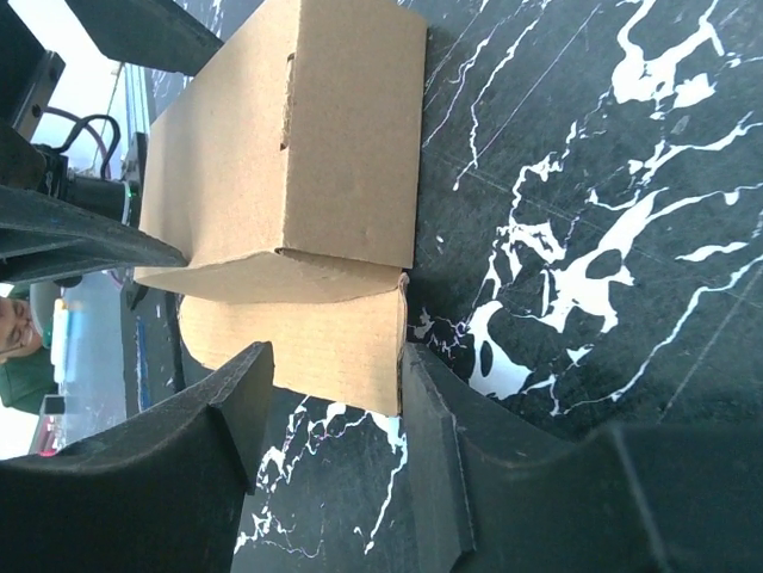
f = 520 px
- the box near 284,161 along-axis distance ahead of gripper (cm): 5
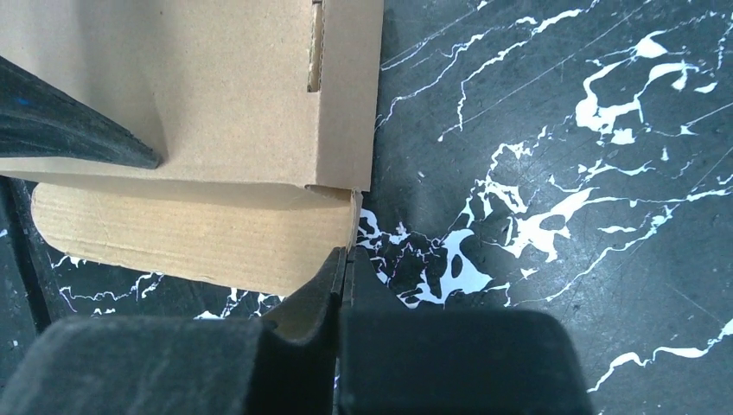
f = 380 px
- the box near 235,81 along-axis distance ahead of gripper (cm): 4
